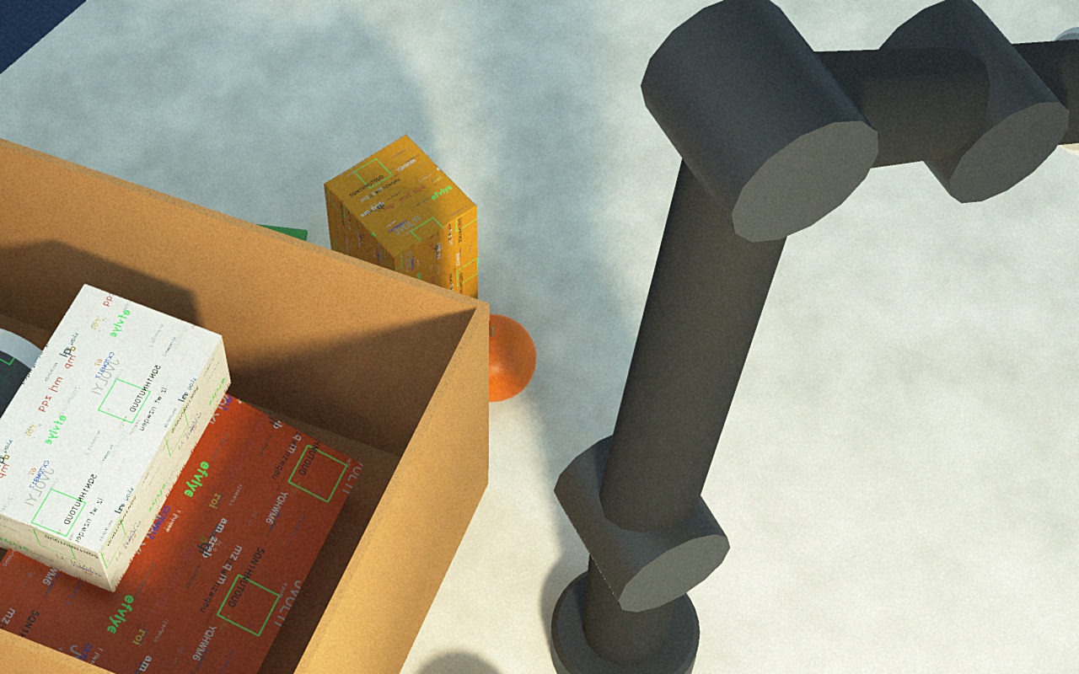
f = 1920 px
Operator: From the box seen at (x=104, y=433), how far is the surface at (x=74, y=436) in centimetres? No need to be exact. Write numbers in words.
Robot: Two centimetres
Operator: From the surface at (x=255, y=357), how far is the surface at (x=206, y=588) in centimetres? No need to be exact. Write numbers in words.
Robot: Seventeen centimetres
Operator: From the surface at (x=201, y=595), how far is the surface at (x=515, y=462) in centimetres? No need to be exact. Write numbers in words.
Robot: Twenty-five centimetres
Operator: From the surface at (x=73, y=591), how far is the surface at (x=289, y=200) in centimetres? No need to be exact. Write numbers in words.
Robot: Forty centimetres
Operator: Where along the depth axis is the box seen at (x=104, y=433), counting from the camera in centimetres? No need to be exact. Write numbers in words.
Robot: One hundred sixteen centimetres
